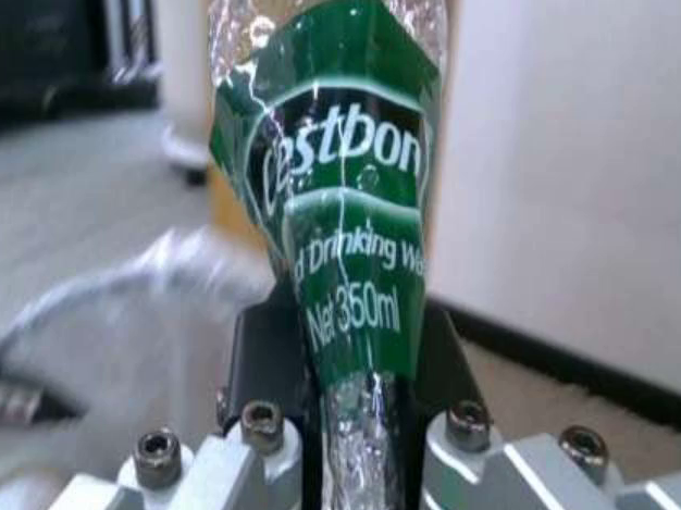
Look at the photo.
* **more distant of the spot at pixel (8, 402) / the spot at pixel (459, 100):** The spot at pixel (459, 100).
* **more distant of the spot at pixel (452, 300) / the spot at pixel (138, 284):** The spot at pixel (452, 300).
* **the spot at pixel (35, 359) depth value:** 24.3 cm.
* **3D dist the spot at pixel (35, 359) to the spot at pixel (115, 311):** 4.2 cm.
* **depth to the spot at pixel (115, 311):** 26.0 cm.
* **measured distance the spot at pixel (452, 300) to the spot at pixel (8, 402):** 83.5 cm.
